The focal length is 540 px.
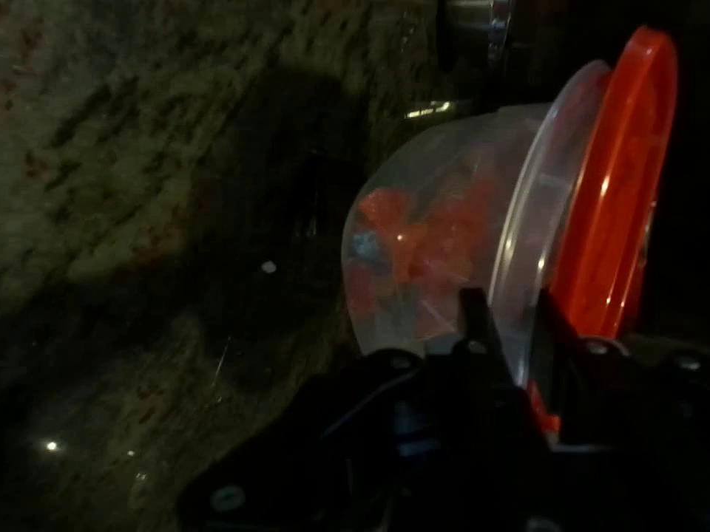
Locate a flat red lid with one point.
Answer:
(614,191)

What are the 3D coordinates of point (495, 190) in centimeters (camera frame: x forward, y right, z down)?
(16.8, 4.4, -2.4)

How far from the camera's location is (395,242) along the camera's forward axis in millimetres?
195

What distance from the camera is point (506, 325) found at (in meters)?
0.155

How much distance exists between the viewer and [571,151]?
0.513 feet

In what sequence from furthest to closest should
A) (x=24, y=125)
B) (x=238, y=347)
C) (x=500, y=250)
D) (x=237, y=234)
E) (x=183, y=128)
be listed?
(x=238, y=347), (x=237, y=234), (x=183, y=128), (x=24, y=125), (x=500, y=250)

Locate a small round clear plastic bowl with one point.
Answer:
[429, 162]

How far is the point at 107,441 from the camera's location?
24.5 cm

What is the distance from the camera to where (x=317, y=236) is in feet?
1.321

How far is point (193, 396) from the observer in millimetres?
298

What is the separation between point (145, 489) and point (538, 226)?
0.768 ft

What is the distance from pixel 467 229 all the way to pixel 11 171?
14.4 cm

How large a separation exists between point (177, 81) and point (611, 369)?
206 millimetres

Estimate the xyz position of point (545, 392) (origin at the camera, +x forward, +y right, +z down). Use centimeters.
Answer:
(14.1, 5.1, 3.4)

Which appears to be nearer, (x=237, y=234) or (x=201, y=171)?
(x=201, y=171)

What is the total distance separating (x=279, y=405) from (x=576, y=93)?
31.4 cm

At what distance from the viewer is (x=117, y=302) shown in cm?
23.3

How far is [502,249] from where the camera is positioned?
0.151 meters

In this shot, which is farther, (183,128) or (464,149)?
(183,128)
